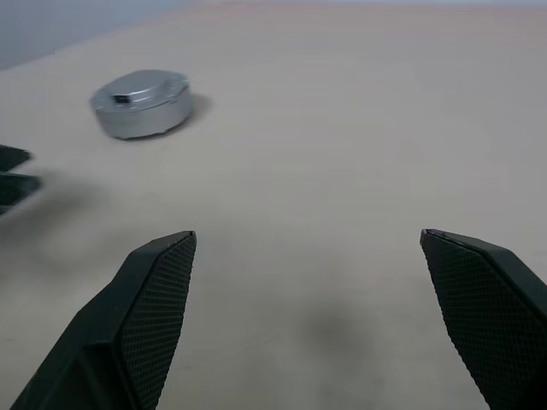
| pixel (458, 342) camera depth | 8.1 centimetres |
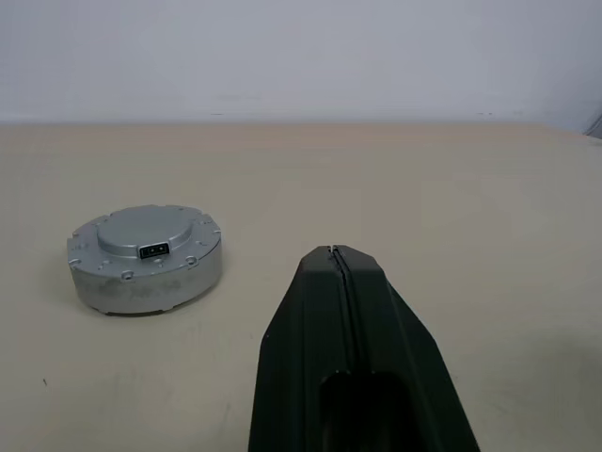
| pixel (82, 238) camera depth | 22.2 centimetres |
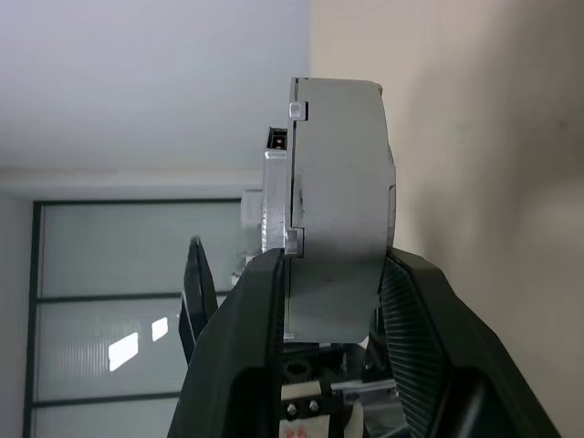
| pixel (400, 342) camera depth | 8.1 centimetres |
